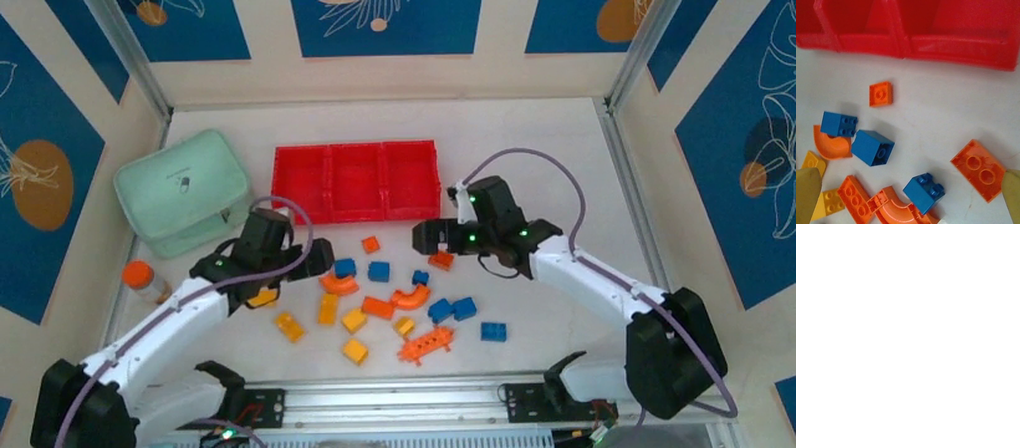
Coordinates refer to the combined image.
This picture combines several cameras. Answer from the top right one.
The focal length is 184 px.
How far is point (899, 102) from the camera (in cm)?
24.6
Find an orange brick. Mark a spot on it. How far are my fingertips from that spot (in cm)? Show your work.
Where the fingertips would meet: at (911, 177), depth ≈ 9.4 cm
Orange brick: at (979, 170), depth ≈ 16.7 cm
Ahead = object depth − fingertip depth = 16.7 − 9.4 = 7.3 cm
Right of the fingertips ≈ 6.3 cm
Down from the fingertips ≈ 2.0 cm
Straight-line distance = √(ahead² + right² + down²) = √(7.3² + 6.3² + 2.0²) = 9.8 cm
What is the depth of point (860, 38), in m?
0.242
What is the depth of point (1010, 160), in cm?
17.4
